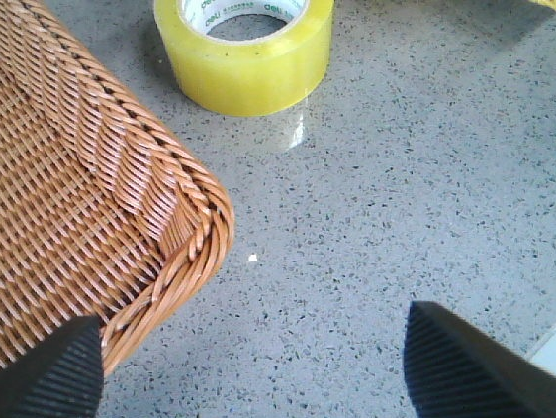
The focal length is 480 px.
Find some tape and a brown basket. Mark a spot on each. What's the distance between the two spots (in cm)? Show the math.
Tape: pixel (243, 51), depth ≈ 28.0 cm
Brown basket: pixel (58, 198), depth ≈ 28.7 cm
Difference across the image ≈ 13.8 cm
Depth difference = 28.7 - 28.0 = 0.7 cm
Total distance = √(difference across the image² + depth difference²) = √(13.8² + 0.7²) = 13.8 cm
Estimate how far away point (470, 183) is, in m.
0.283
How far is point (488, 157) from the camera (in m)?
0.289
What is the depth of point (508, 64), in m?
0.316
